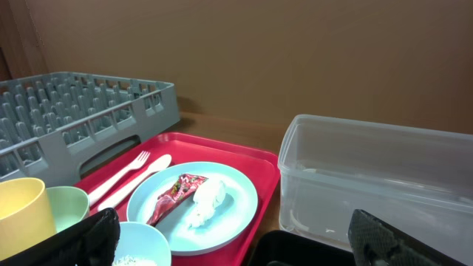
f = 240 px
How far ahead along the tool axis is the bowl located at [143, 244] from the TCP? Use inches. 4.8in.
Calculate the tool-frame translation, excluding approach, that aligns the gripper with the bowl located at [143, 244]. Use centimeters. 10.4cm left, then 15.8cm down.
